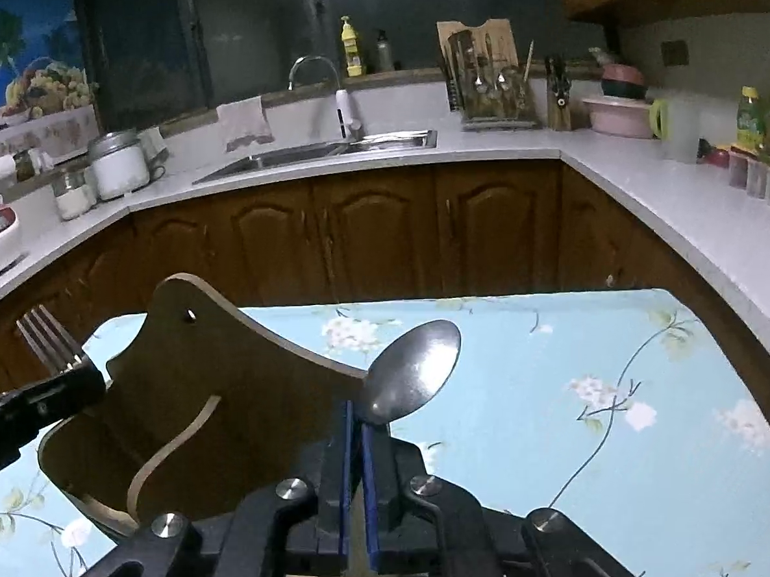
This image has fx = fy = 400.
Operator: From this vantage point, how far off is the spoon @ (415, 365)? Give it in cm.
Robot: 11.2 cm.
